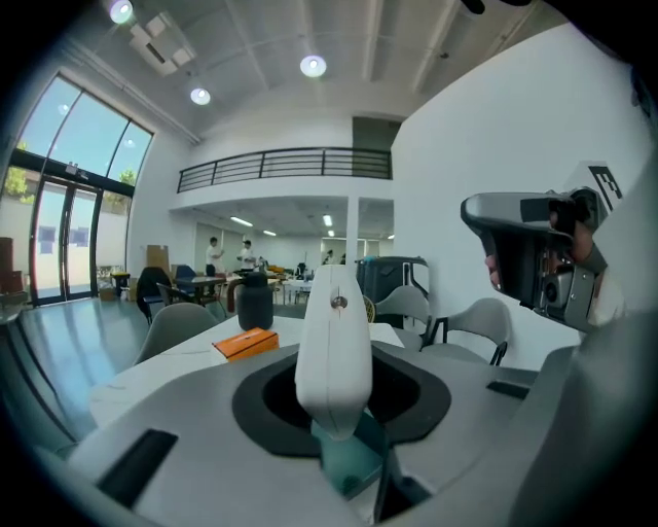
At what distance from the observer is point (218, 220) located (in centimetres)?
466.2

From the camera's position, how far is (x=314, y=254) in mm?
5935

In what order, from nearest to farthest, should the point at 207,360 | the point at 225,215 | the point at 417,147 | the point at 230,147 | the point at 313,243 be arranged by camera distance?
the point at 207,360 < the point at 417,147 < the point at 230,147 < the point at 225,215 < the point at 313,243

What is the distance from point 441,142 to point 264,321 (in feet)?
7.914

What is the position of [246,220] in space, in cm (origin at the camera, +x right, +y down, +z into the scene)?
(-300.5, -147.5, 484.1)

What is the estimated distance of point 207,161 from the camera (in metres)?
3.091

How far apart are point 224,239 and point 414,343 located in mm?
6452

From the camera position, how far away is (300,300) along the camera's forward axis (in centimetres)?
350.2

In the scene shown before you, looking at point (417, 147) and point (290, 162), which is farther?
point (290, 162)

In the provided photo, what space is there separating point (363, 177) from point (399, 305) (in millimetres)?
2828

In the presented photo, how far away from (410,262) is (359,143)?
3331 millimetres

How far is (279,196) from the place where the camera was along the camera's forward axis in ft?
10.036

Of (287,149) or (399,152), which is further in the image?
(287,149)

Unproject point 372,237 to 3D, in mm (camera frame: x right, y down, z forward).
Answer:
(1320, -891, 5119)

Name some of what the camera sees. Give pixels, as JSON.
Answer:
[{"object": "remote", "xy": [331, 341]}]

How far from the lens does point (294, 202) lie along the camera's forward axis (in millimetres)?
3452

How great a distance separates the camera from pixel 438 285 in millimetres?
1482

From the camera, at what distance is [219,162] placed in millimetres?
3096
